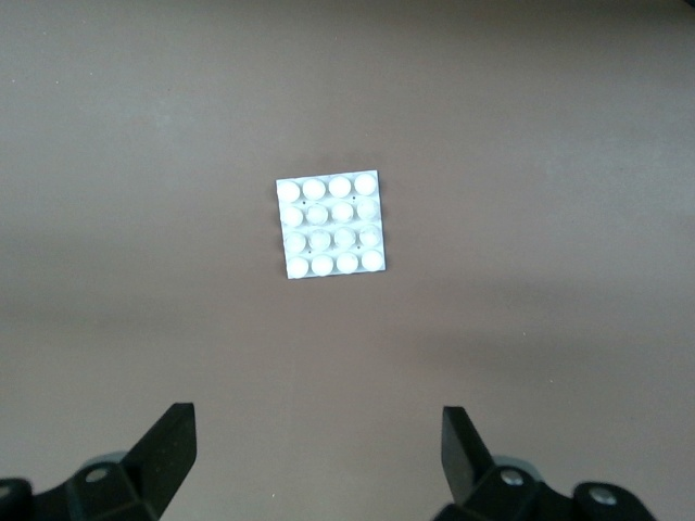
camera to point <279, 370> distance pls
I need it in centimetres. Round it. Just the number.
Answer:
57
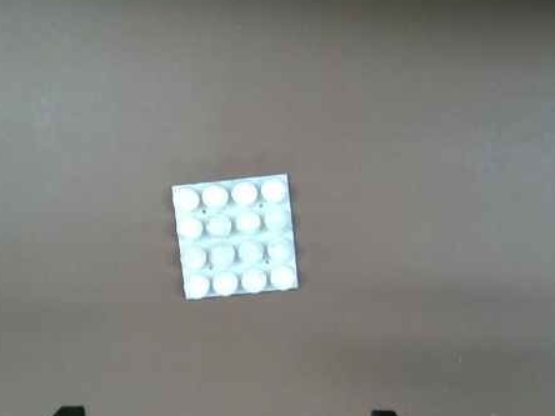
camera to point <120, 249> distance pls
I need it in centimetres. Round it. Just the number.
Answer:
54
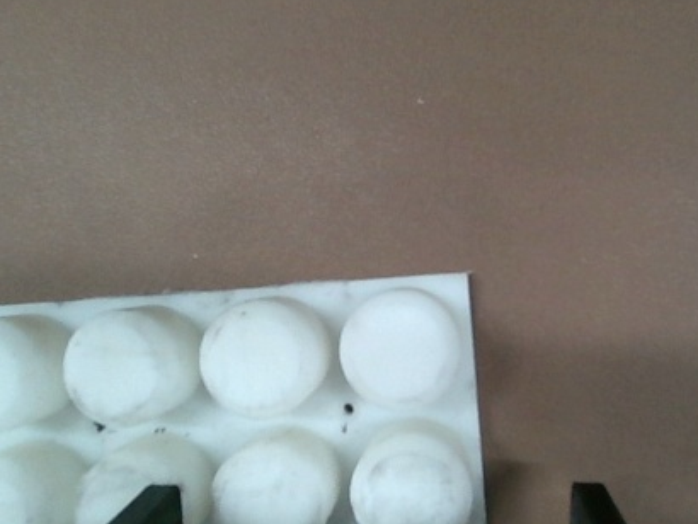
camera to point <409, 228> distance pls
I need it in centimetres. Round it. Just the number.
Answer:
16
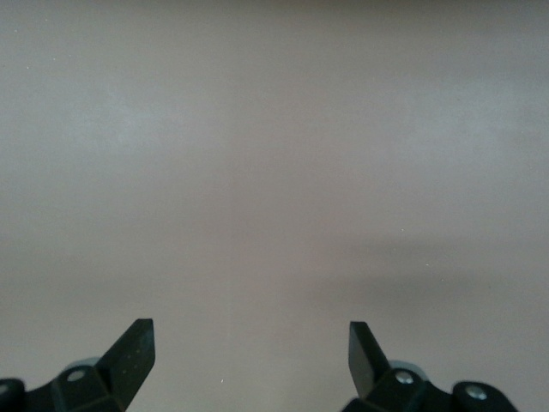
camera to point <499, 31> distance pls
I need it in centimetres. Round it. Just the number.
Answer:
54
